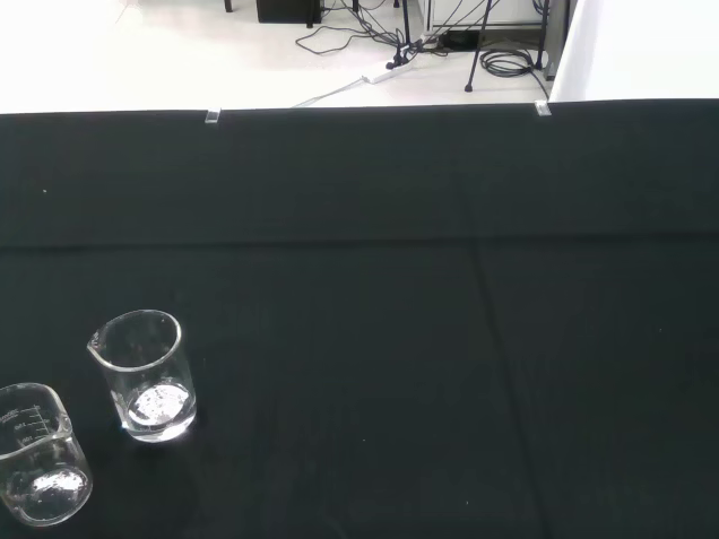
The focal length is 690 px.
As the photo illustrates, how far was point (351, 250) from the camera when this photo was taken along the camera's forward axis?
2.610ft

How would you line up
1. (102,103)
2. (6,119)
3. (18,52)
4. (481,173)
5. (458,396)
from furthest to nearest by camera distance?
(18,52) → (102,103) → (6,119) → (481,173) → (458,396)

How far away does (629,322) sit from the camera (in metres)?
0.70

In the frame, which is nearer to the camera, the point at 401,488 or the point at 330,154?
the point at 401,488

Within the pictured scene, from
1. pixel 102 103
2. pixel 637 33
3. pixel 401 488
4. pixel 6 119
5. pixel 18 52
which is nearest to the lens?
pixel 401 488

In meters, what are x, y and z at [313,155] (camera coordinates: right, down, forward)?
(-0.063, -0.158, 0.956)

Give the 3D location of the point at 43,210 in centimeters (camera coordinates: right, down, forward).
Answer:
(-38.7, -7.2, 85.7)

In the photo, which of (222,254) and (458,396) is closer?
(458,396)

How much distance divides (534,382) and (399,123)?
1.659 ft

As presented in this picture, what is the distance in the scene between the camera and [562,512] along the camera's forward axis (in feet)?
1.79

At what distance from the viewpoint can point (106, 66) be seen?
2.90 m

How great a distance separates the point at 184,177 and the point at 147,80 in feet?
6.86

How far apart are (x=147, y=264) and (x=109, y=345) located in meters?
0.22

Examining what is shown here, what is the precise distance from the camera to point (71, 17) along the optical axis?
3294 millimetres

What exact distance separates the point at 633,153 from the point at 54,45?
9.249ft

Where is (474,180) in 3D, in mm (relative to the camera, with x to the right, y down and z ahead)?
(150, -117, 905)

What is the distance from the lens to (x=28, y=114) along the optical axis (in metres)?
1.05

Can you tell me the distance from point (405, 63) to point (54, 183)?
2.25 meters

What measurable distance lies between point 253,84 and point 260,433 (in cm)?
238.5

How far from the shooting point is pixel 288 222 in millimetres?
838

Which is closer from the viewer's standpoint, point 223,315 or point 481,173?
point 223,315

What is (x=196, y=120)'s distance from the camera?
1.03 meters

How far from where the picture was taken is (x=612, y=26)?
1.69m
